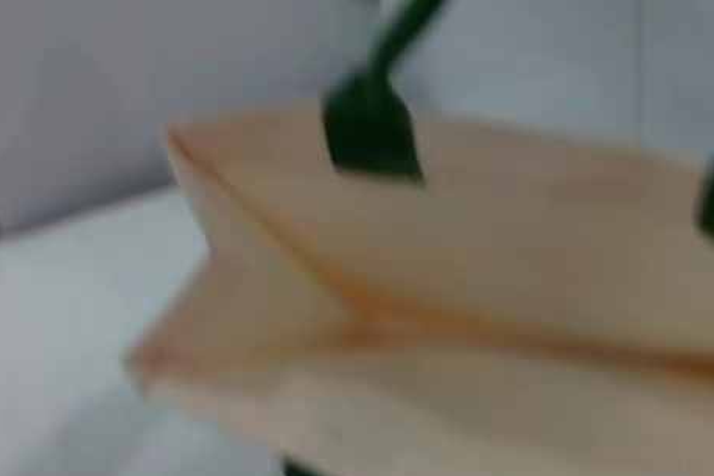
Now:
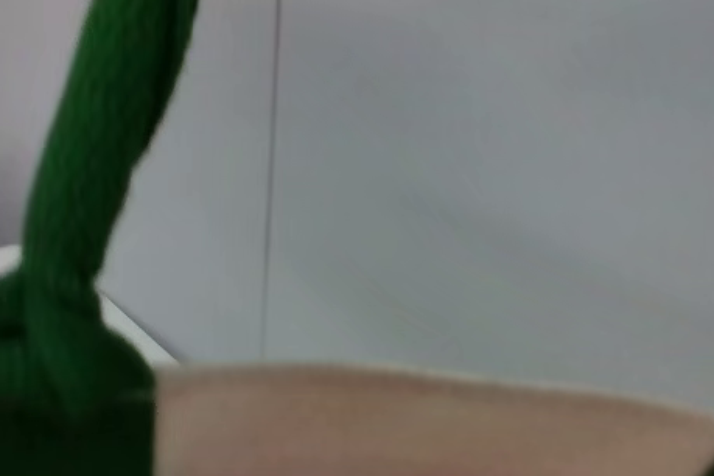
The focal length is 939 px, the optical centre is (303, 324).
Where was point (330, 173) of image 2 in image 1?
[698, 19]
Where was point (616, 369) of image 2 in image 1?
out of view
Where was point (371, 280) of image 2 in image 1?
out of view
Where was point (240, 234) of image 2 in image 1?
[620, 87]
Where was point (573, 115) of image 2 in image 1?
out of view
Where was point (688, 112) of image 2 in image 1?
out of view
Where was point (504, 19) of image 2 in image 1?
out of view
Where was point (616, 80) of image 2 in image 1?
out of view
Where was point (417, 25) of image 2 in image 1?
out of view
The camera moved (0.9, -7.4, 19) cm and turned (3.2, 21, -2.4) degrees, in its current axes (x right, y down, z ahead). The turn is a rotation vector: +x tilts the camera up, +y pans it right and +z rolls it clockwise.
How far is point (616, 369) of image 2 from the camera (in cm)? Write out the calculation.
Match in image 1: out of view, so can't triangulate
Depth by eye ~ 33.2 cm
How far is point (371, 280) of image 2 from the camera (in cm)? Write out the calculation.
Match in image 1: out of view, so can't triangulate
Depth by eye ~ 45.1 cm
